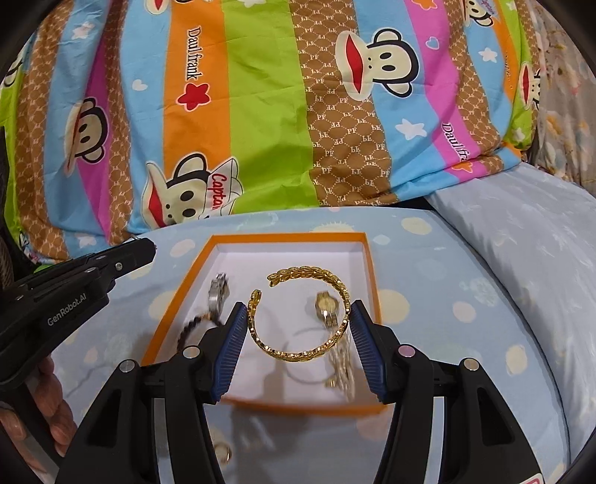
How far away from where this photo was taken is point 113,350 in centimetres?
19.1

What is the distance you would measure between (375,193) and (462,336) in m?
0.278

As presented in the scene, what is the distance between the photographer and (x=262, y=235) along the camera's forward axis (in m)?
0.297

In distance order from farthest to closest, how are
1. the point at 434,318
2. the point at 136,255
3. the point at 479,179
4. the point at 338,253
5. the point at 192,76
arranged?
the point at 479,179 → the point at 192,76 → the point at 338,253 → the point at 434,318 → the point at 136,255

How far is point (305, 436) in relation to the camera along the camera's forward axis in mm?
132

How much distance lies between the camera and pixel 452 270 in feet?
0.810

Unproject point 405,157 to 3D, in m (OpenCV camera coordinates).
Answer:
(0.192, -0.169, 0.363)

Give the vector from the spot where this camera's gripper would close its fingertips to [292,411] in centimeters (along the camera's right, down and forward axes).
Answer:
(-0.7, 9.0, 2.0)

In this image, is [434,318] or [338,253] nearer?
[434,318]

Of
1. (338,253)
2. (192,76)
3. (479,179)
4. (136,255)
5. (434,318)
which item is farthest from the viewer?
(479,179)

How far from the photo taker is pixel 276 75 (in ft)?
1.158

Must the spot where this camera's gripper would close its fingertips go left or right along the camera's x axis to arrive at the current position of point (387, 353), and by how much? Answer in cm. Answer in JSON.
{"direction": "right", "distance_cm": 3.1}

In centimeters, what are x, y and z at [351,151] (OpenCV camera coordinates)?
(9.4, -18.0, 38.5)

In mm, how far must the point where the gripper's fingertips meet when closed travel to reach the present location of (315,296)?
116

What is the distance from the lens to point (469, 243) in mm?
275

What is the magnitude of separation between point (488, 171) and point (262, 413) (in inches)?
23.56

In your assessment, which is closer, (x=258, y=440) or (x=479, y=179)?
(x=258, y=440)

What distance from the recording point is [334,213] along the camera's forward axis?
37.1cm

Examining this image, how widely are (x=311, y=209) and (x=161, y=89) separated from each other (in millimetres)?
395

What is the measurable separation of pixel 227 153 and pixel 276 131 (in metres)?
0.097

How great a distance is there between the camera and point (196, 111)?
348mm

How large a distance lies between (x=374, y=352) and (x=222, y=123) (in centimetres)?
42.9

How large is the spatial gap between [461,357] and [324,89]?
463 mm

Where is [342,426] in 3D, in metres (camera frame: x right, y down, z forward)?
(0.032, 0.133, 0.135)

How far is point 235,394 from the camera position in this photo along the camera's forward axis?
6.46 inches

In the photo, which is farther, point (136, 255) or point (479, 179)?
point (479, 179)

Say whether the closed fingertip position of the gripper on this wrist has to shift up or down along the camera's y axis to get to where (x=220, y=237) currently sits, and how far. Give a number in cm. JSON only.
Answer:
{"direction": "up", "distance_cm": 5.4}
